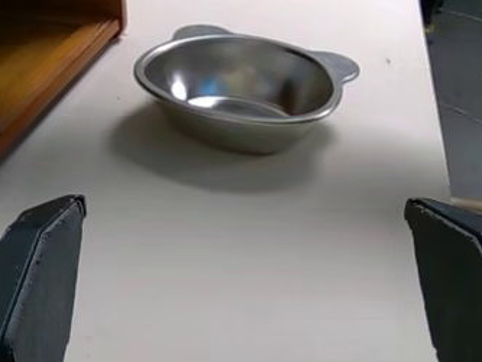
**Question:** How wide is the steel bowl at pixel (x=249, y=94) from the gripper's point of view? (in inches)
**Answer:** 5.4 inches

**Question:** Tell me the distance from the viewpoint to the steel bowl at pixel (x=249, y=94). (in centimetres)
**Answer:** 43.5 centimetres

